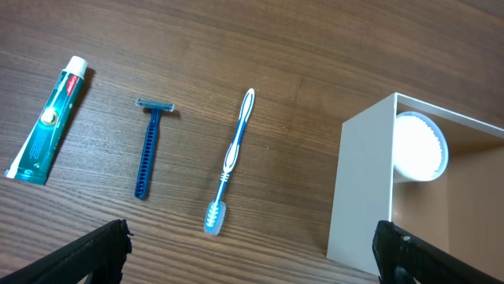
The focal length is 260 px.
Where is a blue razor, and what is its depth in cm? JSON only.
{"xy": [158, 106], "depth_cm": 29.8}
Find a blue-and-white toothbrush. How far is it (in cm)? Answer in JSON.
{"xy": [216, 212], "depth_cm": 27.6}
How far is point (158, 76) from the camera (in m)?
0.324
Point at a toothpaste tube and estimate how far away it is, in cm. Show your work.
Position in the image: (30, 166)
Edge pixels: (23, 180), (85, 70)
Apparent size = √((85 - 23)² + (180 - 70)²) = 126 px
Real size ≈ 13.3 cm
Distance from the camera = focal length × real size / apparent size = 260 × 13.3 / 126 = 27.4 cm
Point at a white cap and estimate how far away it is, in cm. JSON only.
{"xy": [77, 64], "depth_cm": 28.6}
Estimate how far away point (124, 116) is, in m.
0.302
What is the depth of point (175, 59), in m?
0.335
